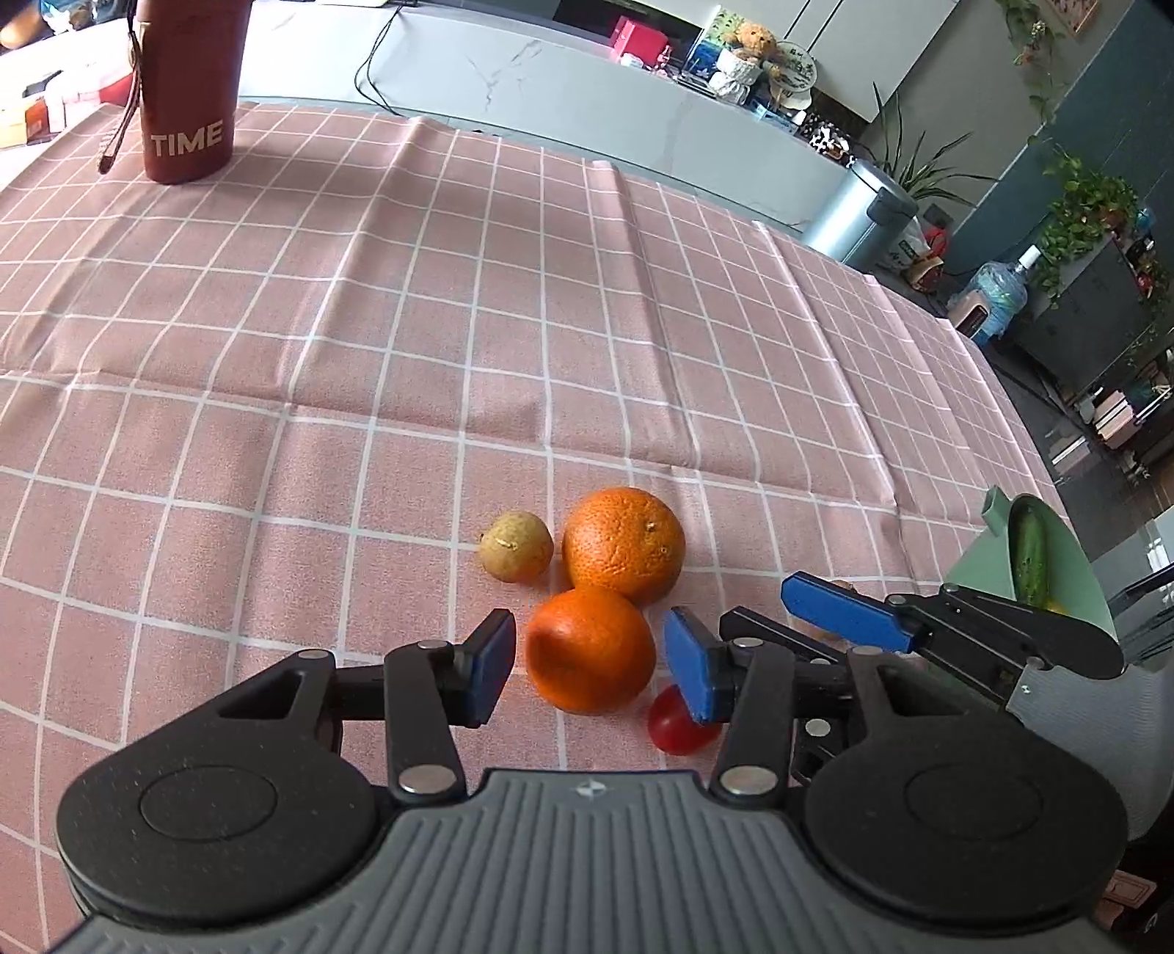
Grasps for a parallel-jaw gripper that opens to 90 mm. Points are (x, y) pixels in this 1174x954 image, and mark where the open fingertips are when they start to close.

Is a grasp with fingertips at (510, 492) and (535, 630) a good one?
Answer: Yes

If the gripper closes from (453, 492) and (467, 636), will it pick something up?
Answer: No

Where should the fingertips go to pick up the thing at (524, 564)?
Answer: [[456, 525], [566, 590]]

